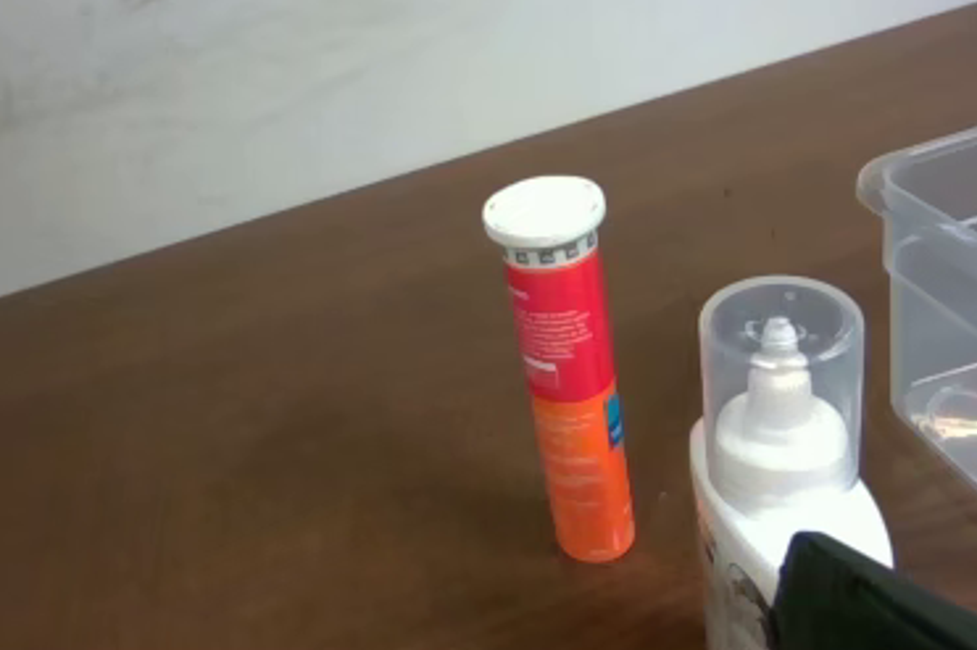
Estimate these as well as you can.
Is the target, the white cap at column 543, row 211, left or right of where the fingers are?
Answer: Right
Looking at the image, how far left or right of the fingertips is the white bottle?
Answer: Right: 8.7 centimetres
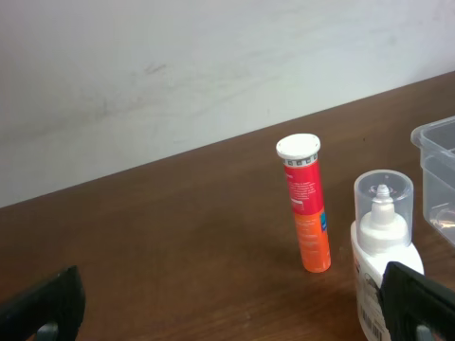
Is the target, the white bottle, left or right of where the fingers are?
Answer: Right
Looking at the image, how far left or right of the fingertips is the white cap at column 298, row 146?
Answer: Right: 4.9 centimetres
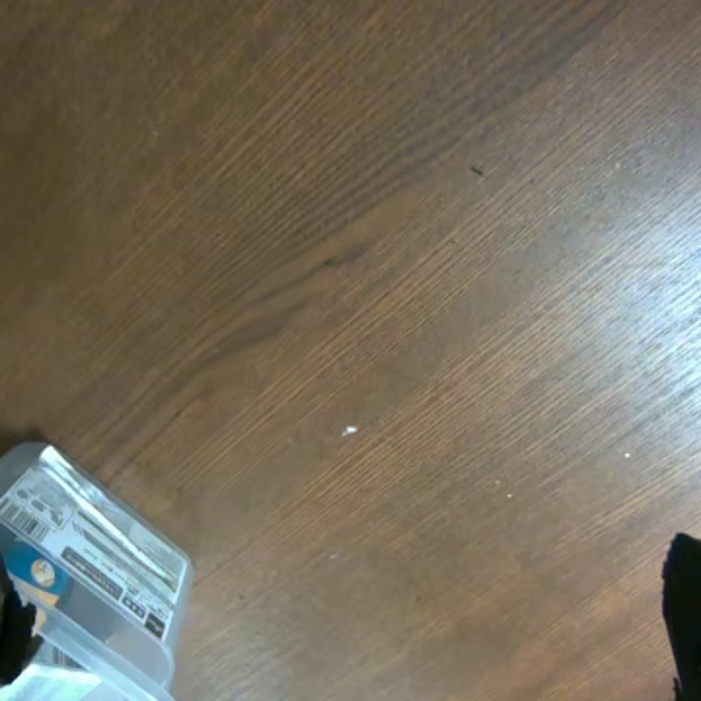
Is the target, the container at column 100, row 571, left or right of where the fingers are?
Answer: Left
